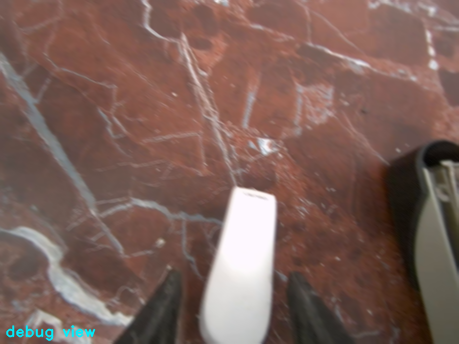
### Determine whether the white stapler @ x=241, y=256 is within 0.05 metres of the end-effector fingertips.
Yes.

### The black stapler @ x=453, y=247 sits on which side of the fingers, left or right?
Right.

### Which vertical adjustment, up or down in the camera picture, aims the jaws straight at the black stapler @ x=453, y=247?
Up.

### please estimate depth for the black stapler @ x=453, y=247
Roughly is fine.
0.09 metres.

